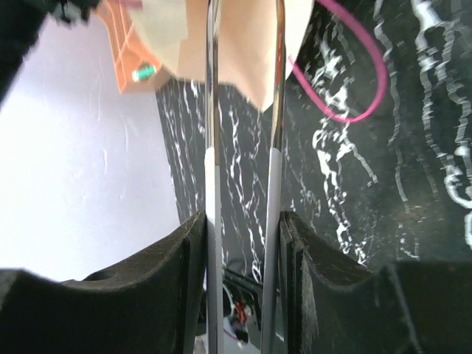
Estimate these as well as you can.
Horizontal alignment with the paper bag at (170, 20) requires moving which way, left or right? It's left for the paper bag at (170, 20).
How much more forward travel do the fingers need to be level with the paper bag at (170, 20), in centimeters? About 19.8 cm.
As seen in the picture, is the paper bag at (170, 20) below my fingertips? No.
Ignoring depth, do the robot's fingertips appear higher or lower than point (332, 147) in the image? The robot's fingertips are lower in the image.
